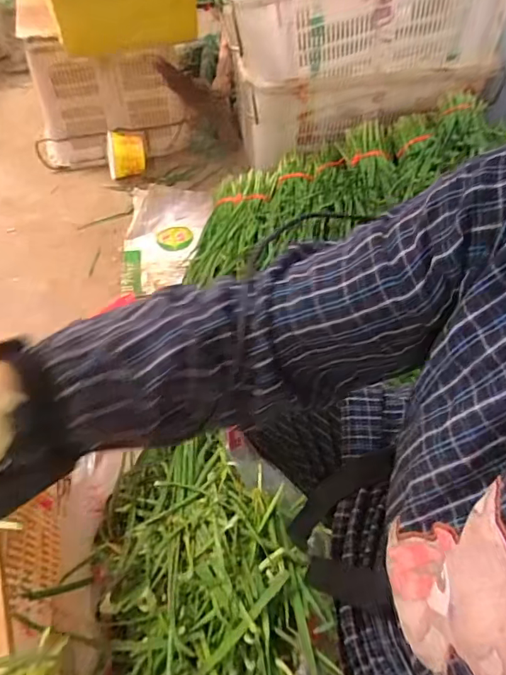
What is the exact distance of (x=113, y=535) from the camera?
70.3cm

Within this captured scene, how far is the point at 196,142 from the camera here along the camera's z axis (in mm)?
1511

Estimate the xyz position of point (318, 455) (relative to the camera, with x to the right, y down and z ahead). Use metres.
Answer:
(0.073, 0.131, 0.535)

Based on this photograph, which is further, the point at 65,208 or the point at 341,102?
the point at 65,208

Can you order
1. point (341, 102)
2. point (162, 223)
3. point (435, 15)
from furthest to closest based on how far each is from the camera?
point (162, 223), point (341, 102), point (435, 15)

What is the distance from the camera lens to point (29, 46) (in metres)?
1.231

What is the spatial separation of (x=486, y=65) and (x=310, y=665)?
132.7 cm

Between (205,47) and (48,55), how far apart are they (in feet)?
2.391

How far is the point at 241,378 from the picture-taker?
0.362m

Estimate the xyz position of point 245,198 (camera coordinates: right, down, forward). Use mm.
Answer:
(-19, -359, 1223)

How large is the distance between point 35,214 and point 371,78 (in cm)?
97.3

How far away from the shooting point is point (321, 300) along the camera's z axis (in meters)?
0.320

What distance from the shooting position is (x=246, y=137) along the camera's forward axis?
4.090ft

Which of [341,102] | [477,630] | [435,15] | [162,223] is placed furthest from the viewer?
[162,223]

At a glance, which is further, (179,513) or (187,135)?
(187,135)

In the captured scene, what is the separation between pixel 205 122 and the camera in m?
1.515

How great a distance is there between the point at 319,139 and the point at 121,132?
23.47 inches

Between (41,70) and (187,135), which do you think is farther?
(187,135)

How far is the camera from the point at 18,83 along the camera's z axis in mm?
1690

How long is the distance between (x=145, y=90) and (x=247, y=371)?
51.12 inches

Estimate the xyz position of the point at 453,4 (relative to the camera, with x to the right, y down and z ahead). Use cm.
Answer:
(44.9, -74.5, 104.8)

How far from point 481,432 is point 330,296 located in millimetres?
121

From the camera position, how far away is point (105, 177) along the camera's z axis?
4.864 ft
